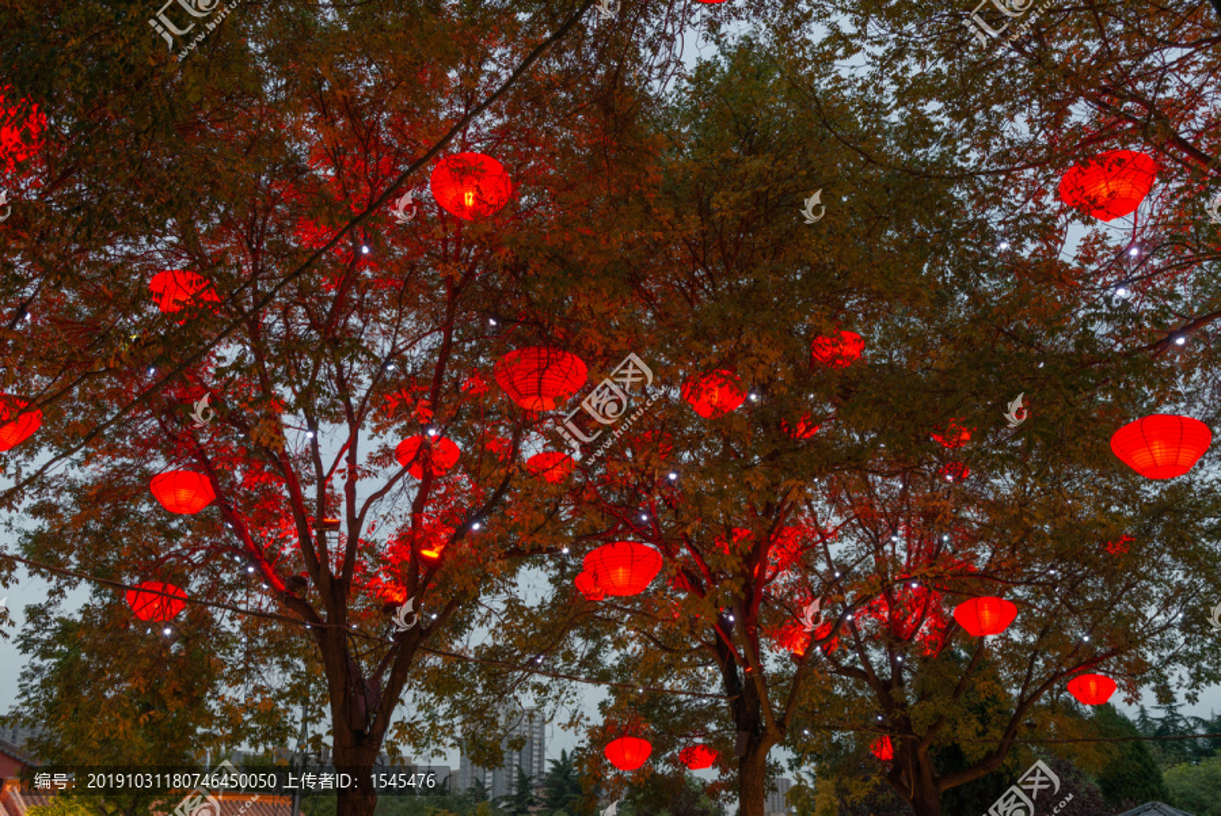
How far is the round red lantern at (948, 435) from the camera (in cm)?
530.1
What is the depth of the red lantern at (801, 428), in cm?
722.7
